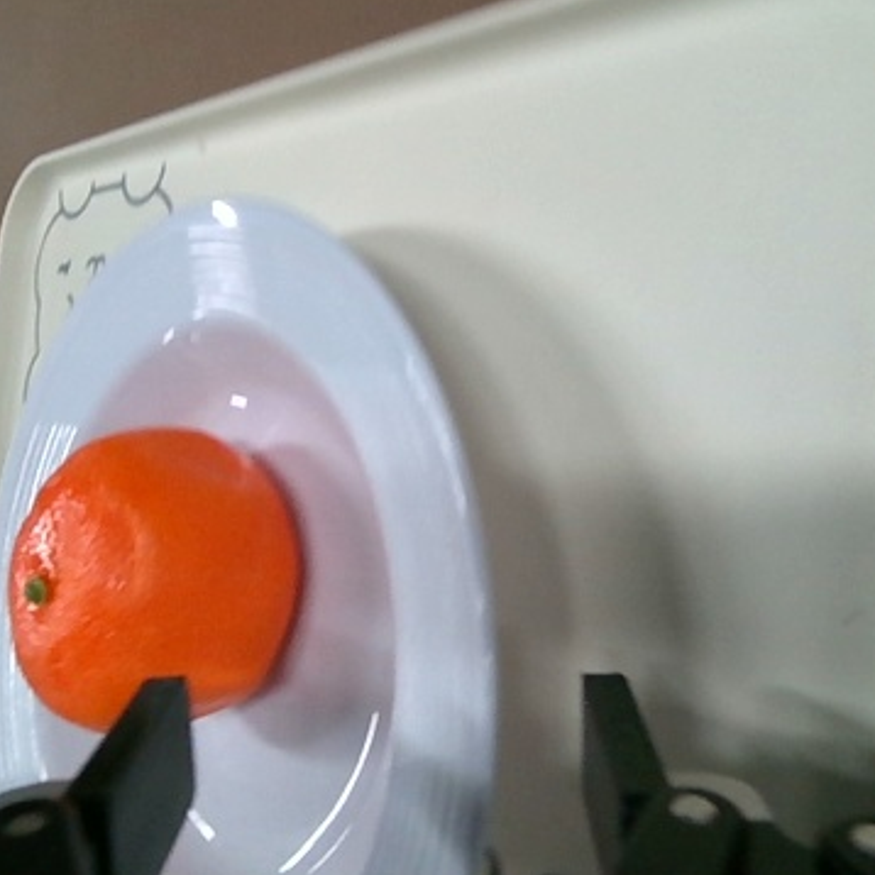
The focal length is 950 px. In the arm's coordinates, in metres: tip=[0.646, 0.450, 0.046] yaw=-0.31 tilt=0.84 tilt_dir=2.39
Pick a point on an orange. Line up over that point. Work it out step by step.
Orange: at (157, 558)
Where the gripper would land: (444, 700)
Offset right in the picture ≈ -0.065 m
Offset up in the picture ≈ 0.027 m
Picture right, in the arm's axes = (cos(yaw), sin(yaw)) = (cos(-0.31), sin(-0.31)) = (0.952, -0.305)
Picture up, in the arm's axes = (-sin(yaw), cos(yaw)) = (0.305, 0.952)
Move = offset right × picture right + offset up × picture up = -0.065 × (0.952, -0.305) + 0.027 × (0.305, 0.952) = (-0.054, 0.046) m
Target = tip + move = (0.646, 0.450) + (-0.054, 0.046) = (0.592, 0.496) m
Distance to move = √((-0.054)² + 0.046²) = 0.071 m
Lined up to begin with (within 0.02 m)? 0.071 ≥ 0.02, so no
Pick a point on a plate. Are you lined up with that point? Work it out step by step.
Plate: at (233, 323)
Where the gripper would land: (444, 700)
Offset right in the picture ≈ -0.068 m
Offset up in the picture ≈ 0.084 m
Picture right, in the arm's axes = (cos(yaw), sin(yaw)) = (cos(-0.31), sin(-0.31)) = (0.952, -0.305)
Picture up, in the arm's axes = (-sin(yaw), cos(yaw)) = (0.305, 0.952)
Move = offset right × picture right + offset up × picture up = -0.068 × (0.952, -0.305) + 0.084 × (0.305, 0.952) = (-0.039, 0.101) m
Target = tip + move = (0.646, 0.450) + (-0.039, 0.101) = (0.607, 0.551) m
Distance to move = √((-0.039)² + 0.101²) = 0.108 m
Lined up (within 0.02 m)? 0.108 ≥ 0.02, so no
